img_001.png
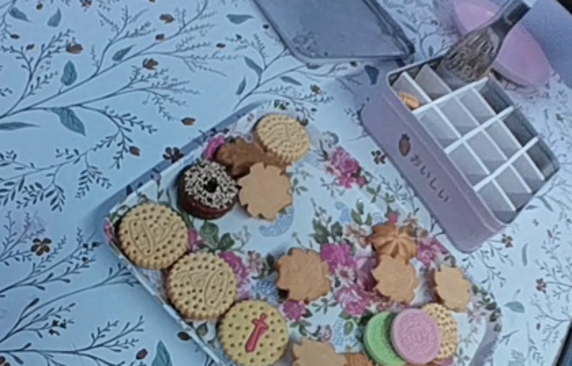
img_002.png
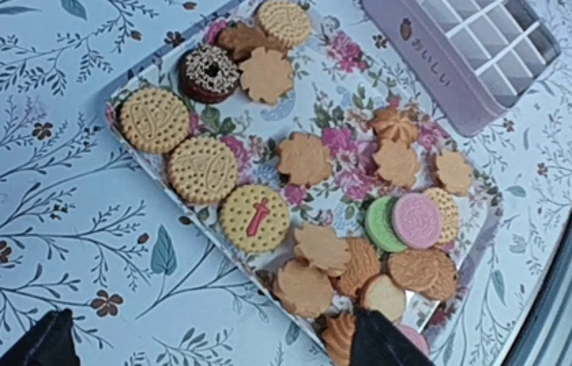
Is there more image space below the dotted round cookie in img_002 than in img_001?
yes

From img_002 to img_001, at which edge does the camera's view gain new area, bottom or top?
top

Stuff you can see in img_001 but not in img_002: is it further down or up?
up

